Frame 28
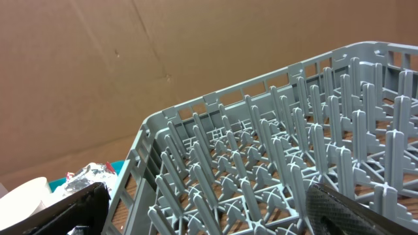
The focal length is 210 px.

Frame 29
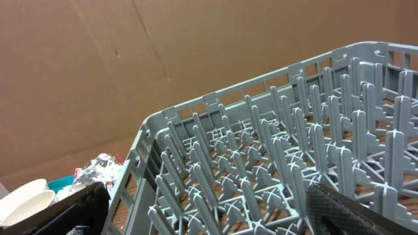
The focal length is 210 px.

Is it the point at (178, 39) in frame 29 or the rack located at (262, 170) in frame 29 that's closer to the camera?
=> rack located at (262, 170) in frame 29
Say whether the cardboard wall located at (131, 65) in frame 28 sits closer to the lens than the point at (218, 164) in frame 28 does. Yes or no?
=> no
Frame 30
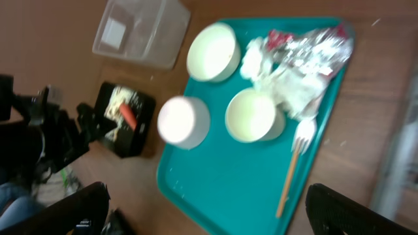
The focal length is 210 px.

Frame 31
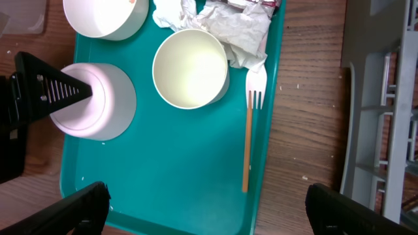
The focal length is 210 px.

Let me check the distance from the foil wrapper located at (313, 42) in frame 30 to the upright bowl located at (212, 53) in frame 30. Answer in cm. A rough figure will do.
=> 21
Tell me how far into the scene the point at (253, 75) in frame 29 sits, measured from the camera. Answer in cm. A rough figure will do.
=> 58
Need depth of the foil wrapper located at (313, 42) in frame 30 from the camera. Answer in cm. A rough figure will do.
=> 31
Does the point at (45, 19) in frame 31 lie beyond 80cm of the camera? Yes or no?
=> no
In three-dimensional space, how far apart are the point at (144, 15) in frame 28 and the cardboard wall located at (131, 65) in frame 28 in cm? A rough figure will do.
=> 14
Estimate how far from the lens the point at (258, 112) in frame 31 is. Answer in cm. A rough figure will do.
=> 27
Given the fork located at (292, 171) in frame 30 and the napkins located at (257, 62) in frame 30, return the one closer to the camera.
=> fork
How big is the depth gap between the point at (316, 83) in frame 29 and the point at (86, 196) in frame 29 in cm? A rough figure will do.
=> 36
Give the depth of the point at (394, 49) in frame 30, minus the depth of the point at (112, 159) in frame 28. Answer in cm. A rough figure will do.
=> -43
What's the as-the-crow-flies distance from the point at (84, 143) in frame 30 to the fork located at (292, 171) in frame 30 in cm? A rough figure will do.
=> 33
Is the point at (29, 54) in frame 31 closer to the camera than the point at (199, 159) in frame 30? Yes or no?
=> yes
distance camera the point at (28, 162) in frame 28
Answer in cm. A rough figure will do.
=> 73
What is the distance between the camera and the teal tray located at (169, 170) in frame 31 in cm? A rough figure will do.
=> 30
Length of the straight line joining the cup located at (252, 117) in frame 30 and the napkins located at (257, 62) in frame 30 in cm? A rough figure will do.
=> 12
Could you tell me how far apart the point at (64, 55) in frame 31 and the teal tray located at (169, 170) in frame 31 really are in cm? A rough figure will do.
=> 26
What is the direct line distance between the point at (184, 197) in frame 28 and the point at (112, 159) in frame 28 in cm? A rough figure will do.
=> 47
